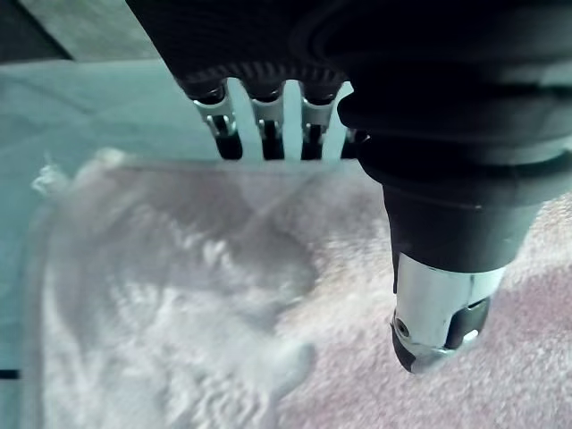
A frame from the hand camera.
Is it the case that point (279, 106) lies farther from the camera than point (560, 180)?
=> yes
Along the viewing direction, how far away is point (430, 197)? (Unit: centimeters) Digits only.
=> 6.1
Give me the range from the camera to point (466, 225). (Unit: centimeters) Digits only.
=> 6.2
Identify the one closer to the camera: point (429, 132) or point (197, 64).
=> point (429, 132)
